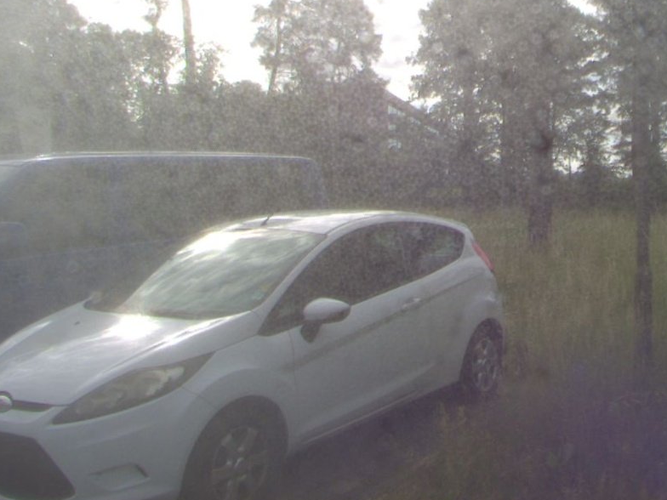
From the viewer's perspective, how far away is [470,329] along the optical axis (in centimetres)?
601

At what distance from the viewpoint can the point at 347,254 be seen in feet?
18.3

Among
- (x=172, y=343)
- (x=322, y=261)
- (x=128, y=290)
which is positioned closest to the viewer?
(x=172, y=343)

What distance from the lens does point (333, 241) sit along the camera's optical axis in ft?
17.0

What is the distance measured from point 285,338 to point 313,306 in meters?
0.24

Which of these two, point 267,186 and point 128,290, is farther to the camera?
point 267,186

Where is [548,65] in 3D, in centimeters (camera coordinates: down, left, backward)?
(-369, -444, -1675)

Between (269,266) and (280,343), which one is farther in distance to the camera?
(269,266)

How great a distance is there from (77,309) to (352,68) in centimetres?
6406

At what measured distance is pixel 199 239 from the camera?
5.93 meters

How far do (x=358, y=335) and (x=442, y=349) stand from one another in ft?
3.16

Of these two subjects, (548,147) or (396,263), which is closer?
(396,263)

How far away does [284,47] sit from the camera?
67144 mm

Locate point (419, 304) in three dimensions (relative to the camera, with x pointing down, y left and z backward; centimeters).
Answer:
(35, -58, -551)

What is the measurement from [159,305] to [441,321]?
1.87 metres

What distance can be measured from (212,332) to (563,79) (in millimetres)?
59957

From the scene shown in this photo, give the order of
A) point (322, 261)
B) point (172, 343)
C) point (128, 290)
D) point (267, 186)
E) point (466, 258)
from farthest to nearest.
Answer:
point (267, 186), point (466, 258), point (128, 290), point (322, 261), point (172, 343)

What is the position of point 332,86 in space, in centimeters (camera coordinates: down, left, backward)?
(-1178, -2, -6293)

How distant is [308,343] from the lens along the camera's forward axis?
4712 millimetres

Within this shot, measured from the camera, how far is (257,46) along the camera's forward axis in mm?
68897

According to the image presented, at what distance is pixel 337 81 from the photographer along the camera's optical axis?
207 ft

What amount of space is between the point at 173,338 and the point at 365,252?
5.64 ft

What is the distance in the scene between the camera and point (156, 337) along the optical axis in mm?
4459
